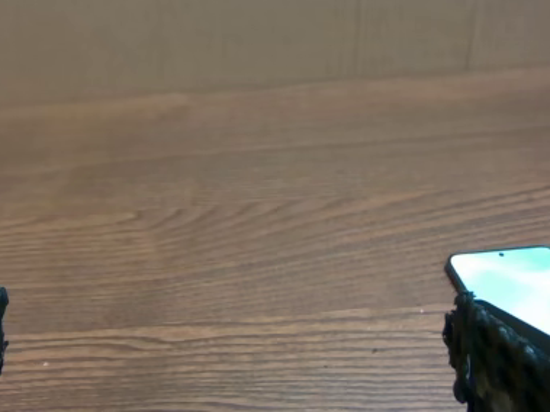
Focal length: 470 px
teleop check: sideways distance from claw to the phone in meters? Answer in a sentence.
The left/right gap between the gripper fingers and the phone measures 0.185 metres to the right.
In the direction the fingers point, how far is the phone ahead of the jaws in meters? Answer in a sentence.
The gripper's remaining advance to be level with the phone is 0.161 metres.
